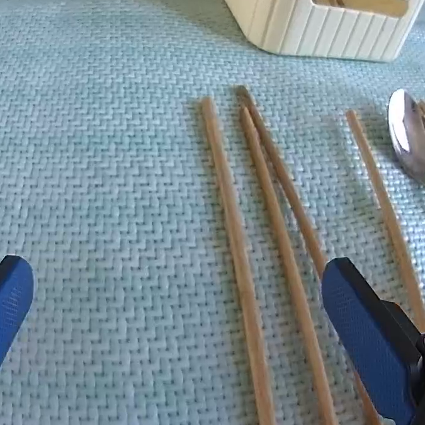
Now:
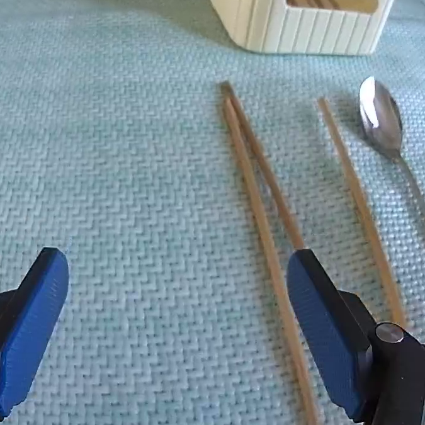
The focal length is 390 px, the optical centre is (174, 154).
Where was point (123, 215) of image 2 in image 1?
[124, 252]
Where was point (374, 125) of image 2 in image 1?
[404, 148]
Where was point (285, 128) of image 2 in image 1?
[310, 145]
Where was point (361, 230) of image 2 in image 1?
[395, 270]
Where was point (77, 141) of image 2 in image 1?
[68, 155]
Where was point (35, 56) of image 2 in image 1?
[20, 47]
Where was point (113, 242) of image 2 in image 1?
[113, 288]
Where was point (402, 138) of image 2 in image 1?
out of view
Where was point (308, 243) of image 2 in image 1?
hidden
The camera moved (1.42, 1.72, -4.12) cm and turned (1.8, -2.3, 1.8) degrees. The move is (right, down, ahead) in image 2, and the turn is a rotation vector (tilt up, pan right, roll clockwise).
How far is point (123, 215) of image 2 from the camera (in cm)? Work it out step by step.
In image 1: (124, 252)
Lens distortion: small
Corrected for the turn = (124, 252) rotated by (-1.8, 2.3, -1.8) degrees = (143, 266)
Shift in y = 266 - 215 = 51 px
Pixels from centre = 266 - 154 = 112 px
Depth = (focal length * move down - pixels from centre * move ahead) / shift = (390 * 1.72 - 112 * (-4.12)) / 51 = (670.8 - (-461.44)) / 51 = 1132.24 / 51 = 22.2 cm
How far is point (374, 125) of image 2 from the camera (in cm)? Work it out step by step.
In image 1: (404, 148)
Lens distortion: too large to triangulate
Depth ≈ 25.9 cm
